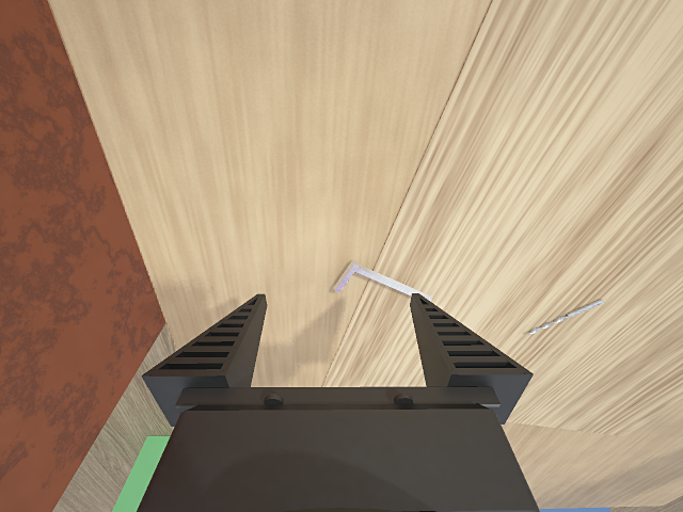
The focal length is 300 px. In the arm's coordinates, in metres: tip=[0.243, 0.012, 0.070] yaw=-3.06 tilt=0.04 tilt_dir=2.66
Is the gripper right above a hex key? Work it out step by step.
Hex key: at (375, 276)
Where the gripper would land: (336, 244)
Offset right in the image ≈ 0.022 m
Offset up in the image ≈ -0.018 m
Image right, in the arm's axes = (cos(yaw), sin(yaw)) = (cos(-3.06), sin(-3.06)) = (-0.997, -0.082)
Image up, in the arm's axes = (-sin(yaw), cos(yaw)) = (0.082, -0.997)
Move = offset right · image right + offset up · image up = 0.022 · (-0.997, -0.082) + (-0.018) · (0.082, -0.997) = (-0.023, 0.016) m
Target = tip + move = (0.243, 0.012) + (-0.023, 0.016) = (0.220, 0.028) m
Distance to move = √((-0.023)² + 0.016²) = 0.028 m
Lined up (within 0.02 m)? 0.028 ≥ 0.02, so no
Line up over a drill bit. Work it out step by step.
Drill bit: at (568, 315)
Where the gripper would land: (336, 244)
Offset right in the image ≈ 0.153 m
Offset up in the image ≈ -0.057 m
Image right, in the arm's axes = (cos(yaw), sin(yaw)) = (cos(-3.06), sin(-3.06)) = (-0.997, -0.082)
Image up, in the arm's axes = (-sin(yaw), cos(yaw)) = (0.082, -0.997)
Move = offset right · image right + offset up · image up = 0.153 · (-0.997, -0.082) + (-0.057) · (0.082, -0.997) = (-0.157, 0.044) m
Target = tip + move = (0.243, 0.012) + (-0.157, 0.044) = (0.086, 0.056) m
Distance to move = √((-0.157)² + 0.044²) = 0.163 m
Lined up to begin with (within 0.02 m)? 0.163 ≥ 0.02, so no
